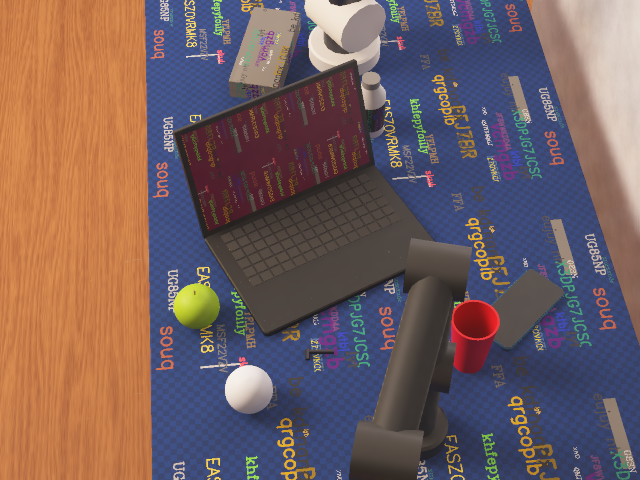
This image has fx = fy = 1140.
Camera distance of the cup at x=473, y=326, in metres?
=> 1.62 m
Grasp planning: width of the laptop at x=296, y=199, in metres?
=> 0.31 m
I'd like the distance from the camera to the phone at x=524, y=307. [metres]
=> 1.69 m
